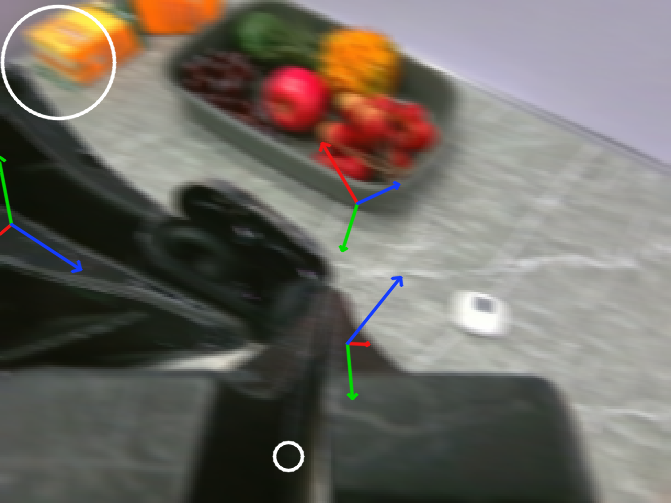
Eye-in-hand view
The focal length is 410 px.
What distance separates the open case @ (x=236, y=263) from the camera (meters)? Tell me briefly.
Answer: 0.150 m or so.
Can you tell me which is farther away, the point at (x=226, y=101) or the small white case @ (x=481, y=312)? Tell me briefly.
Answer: Farther: the point at (x=226, y=101)
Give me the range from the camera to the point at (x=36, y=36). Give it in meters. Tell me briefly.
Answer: 0.524 m or so.
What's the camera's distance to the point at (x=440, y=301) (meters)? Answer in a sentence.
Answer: The depth is 0.459 m.
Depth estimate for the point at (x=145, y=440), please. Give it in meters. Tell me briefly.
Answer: About 0.031 m from the camera.
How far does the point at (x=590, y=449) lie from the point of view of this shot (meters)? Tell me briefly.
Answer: 0.397 m.
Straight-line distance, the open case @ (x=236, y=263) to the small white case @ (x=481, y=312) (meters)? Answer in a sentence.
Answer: It comes to 0.342 m.
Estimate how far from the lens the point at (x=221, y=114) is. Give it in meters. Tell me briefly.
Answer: Roughly 0.475 m.
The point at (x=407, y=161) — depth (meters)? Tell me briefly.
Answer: Depth: 0.514 m.
